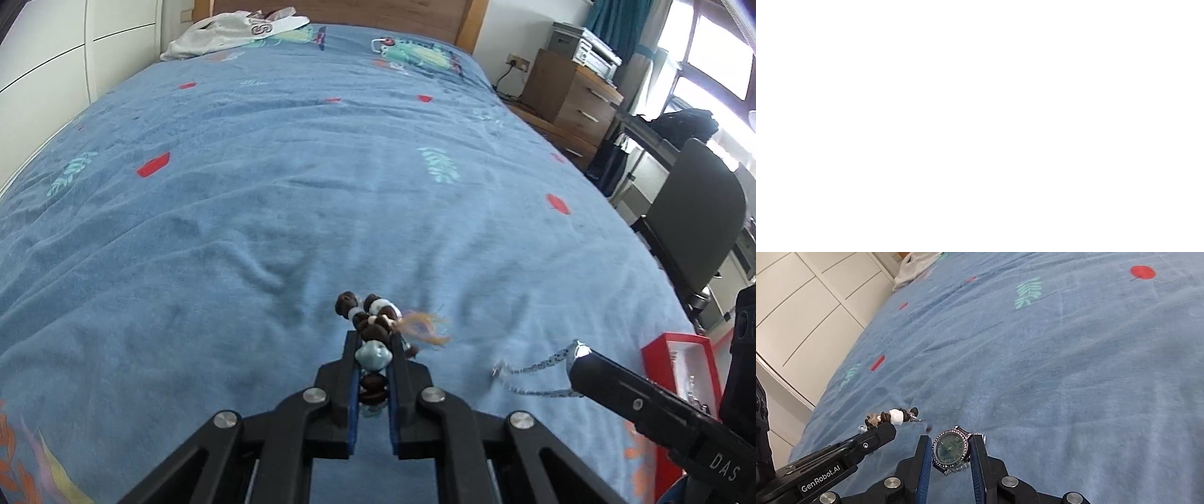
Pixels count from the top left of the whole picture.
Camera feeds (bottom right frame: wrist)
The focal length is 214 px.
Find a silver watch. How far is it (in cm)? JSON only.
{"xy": [950, 450], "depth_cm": 11.6}
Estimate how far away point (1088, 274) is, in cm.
24.9
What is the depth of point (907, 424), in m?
0.262
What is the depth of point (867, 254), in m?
1.605
